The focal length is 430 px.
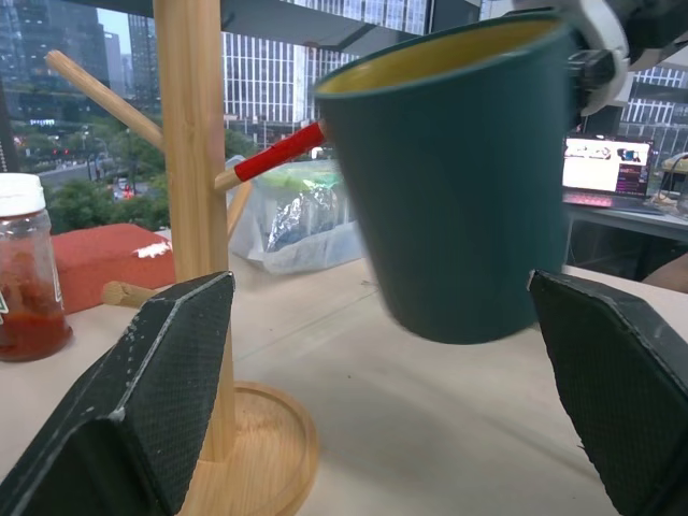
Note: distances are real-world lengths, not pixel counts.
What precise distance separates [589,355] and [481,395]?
0.909 feet

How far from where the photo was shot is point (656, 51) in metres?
0.21

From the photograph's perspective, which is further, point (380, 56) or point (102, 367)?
point (380, 56)

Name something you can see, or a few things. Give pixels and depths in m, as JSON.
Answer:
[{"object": "red-tipped peg", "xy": [274, 154], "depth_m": 0.185}]

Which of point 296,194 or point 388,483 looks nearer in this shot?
point 388,483

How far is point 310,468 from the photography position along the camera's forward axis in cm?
25.1

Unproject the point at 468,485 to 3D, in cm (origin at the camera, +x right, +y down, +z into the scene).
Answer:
(7.3, 13.2, 24.7)

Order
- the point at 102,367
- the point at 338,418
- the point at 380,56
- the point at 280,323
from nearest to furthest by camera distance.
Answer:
the point at 102,367
the point at 380,56
the point at 338,418
the point at 280,323

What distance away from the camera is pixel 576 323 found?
7.9 centimetres

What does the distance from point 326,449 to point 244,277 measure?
29.9 centimetres

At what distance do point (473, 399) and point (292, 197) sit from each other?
322mm

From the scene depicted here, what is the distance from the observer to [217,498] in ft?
0.72

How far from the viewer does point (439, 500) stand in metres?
0.24

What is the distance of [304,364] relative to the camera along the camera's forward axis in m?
0.36

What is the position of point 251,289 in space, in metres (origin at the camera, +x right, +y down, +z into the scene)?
(-0.110, 0.034, 0.501)

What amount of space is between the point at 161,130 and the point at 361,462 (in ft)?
0.72

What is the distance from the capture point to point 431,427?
0.964 ft

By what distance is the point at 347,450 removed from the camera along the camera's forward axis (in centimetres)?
27.1
